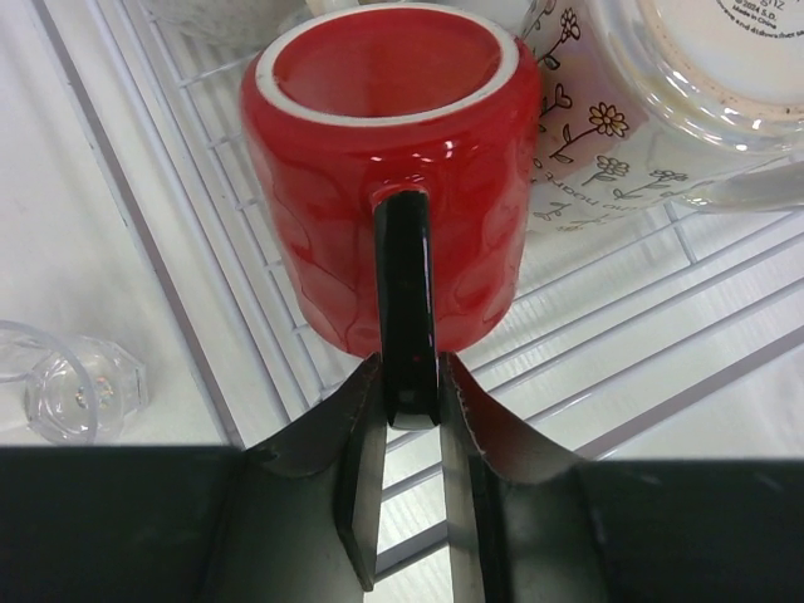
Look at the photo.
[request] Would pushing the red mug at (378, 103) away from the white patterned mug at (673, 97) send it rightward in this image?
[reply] no
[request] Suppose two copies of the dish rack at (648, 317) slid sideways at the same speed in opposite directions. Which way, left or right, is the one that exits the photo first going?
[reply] right
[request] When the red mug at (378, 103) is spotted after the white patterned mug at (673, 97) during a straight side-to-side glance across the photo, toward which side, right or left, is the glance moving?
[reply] left
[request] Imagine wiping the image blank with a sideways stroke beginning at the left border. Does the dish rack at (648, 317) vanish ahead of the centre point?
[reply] no
